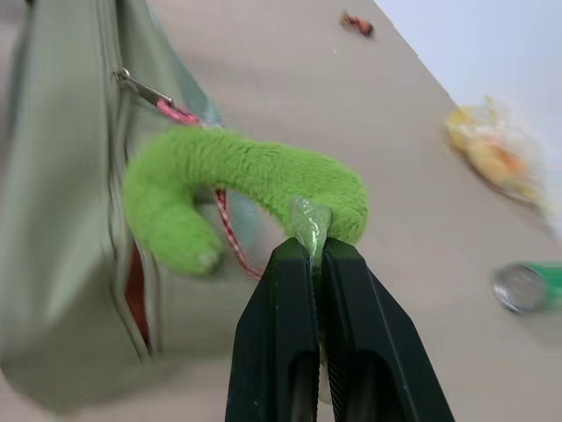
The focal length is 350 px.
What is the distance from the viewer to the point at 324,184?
11.2cm

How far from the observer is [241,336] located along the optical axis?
0.07 metres

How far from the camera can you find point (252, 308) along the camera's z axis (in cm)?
7.0

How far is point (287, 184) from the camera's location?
4.43 inches

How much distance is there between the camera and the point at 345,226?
10.0 centimetres

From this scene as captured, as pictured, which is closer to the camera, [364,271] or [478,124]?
[364,271]

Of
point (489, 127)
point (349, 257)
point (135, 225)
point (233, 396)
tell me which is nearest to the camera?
point (233, 396)

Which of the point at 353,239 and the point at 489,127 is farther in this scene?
the point at 489,127

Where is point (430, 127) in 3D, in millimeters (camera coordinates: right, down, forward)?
(235, -128, 526)

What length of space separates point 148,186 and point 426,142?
1.547ft

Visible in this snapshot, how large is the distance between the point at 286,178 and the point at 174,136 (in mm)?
40

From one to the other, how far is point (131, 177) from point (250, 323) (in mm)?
71

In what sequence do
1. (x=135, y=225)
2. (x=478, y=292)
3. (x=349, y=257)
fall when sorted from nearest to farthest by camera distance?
(x=349, y=257) → (x=135, y=225) → (x=478, y=292)

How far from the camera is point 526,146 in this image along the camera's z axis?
49.9cm

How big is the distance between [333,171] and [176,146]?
0.05 metres

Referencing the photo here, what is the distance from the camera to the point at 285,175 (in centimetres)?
11.3

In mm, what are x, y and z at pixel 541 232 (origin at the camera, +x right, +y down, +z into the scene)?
(360, 30, 464)

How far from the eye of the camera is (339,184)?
0.367ft

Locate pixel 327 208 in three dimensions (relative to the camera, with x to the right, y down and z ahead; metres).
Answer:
(0.014, 0.000, 0.097)

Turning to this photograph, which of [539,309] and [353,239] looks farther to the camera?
[539,309]

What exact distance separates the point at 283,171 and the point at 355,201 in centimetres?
2.5

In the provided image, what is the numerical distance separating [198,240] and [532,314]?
0.42 meters

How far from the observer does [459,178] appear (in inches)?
18.49
